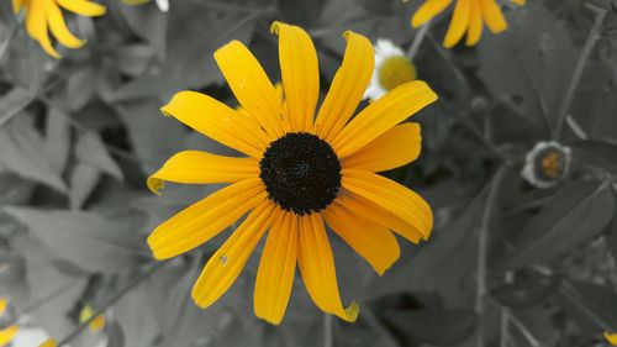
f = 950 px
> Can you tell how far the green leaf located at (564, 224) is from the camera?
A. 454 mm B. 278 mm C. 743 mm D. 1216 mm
B
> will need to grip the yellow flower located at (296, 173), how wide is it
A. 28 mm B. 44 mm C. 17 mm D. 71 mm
D
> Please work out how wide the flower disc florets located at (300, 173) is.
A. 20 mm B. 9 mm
A
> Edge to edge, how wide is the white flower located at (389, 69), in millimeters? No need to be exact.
18 mm
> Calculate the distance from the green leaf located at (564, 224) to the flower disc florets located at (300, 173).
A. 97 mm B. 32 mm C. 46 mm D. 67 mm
A
